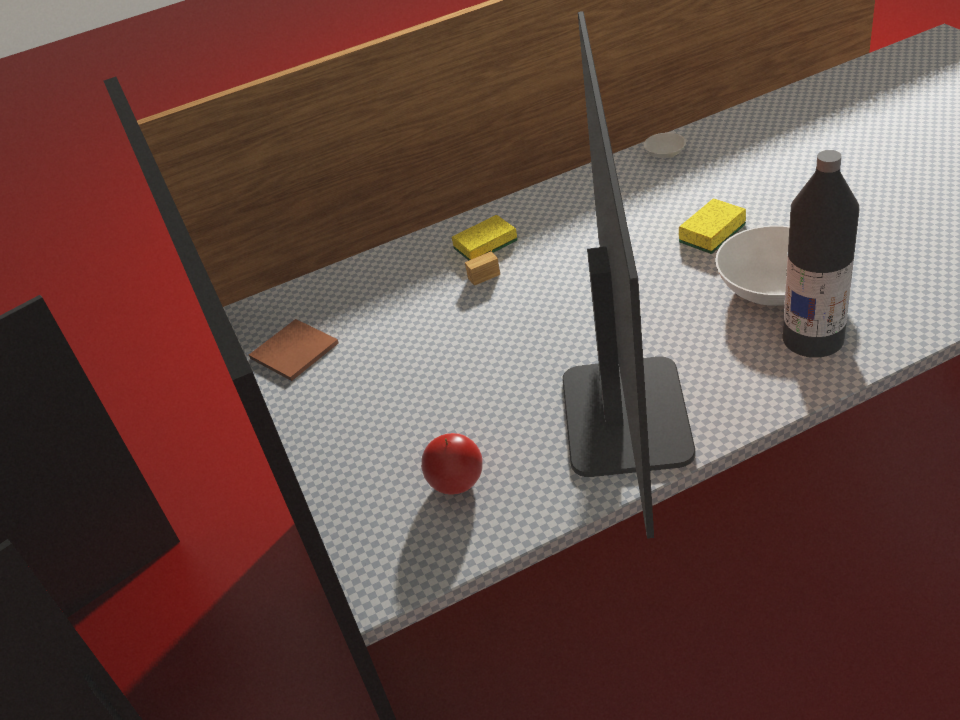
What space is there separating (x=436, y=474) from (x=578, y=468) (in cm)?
19.4

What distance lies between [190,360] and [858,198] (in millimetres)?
2063

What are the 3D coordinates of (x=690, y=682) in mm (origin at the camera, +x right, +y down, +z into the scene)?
(426, 653, 2010)

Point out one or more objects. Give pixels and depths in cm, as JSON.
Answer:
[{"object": "block", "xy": [482, 268], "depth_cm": 169.6}]

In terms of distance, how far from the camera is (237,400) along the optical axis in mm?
2881

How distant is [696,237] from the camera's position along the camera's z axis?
1674mm

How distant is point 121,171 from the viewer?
4.071 meters

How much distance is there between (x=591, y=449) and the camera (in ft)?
4.497

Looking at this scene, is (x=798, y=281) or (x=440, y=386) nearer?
(x=798, y=281)

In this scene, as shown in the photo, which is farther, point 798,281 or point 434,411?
point 434,411

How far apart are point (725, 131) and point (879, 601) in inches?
40.46

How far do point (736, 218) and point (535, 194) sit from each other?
398 mm

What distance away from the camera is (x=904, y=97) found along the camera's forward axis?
1.952m

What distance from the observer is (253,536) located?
8.143ft

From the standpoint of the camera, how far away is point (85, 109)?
4.592 meters

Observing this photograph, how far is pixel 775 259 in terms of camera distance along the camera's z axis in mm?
1618

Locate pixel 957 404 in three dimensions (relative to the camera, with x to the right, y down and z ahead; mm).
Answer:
(1179, 110, 2450)

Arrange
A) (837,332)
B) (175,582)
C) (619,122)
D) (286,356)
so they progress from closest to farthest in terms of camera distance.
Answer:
(837,332), (286,356), (619,122), (175,582)
